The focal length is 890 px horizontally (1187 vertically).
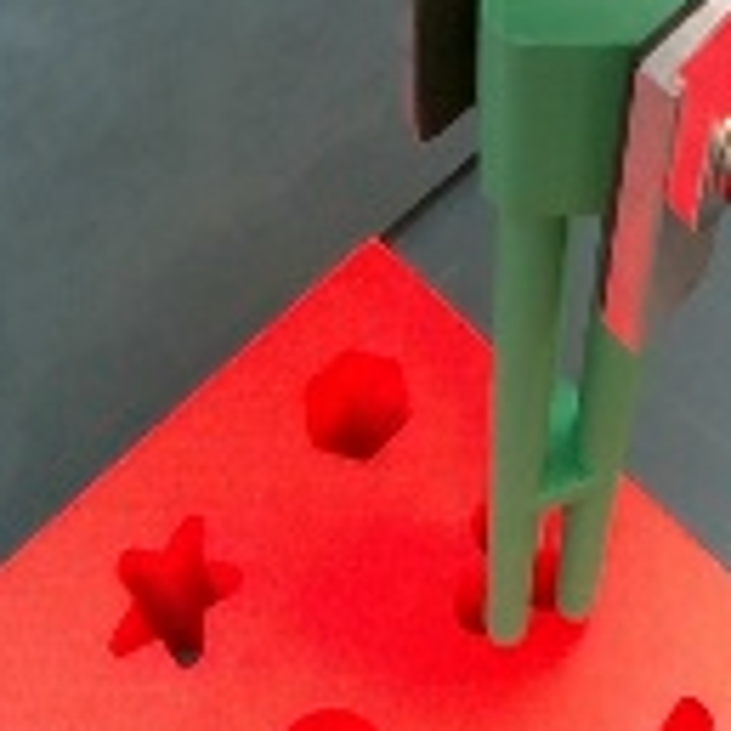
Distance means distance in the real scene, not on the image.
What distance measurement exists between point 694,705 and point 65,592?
181mm

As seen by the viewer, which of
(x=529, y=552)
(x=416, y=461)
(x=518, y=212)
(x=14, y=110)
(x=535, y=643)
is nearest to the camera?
(x=518, y=212)

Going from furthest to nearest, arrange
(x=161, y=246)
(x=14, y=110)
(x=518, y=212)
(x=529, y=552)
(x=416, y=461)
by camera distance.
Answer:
1. (x=161, y=246)
2. (x=14, y=110)
3. (x=416, y=461)
4. (x=529, y=552)
5. (x=518, y=212)

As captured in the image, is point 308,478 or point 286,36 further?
point 286,36

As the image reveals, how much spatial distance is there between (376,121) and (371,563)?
0.581ft

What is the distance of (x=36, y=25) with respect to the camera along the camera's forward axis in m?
0.332

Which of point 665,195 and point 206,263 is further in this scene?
point 206,263

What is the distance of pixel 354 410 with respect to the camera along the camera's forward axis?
0.320 metres

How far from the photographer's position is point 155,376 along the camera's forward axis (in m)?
0.351

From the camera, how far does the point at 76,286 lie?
33.8cm

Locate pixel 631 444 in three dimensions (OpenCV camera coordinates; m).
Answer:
(0.103, 0.023, 0.334)

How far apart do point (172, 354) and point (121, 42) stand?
8.9 cm

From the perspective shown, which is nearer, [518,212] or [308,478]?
[518,212]

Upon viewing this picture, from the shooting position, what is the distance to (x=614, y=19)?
4.78 inches

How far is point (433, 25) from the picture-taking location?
0.145 meters

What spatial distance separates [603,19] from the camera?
122 mm

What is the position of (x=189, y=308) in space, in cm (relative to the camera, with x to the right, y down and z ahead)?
(-6.7, -1.7, 35.6)

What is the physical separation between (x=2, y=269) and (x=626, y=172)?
0.261m

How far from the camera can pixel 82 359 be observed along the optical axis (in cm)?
33.9

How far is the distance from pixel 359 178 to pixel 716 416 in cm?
16.7

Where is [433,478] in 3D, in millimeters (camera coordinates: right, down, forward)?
(22, 26, 275)

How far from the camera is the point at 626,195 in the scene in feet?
0.409

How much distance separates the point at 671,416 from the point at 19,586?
0.759 ft
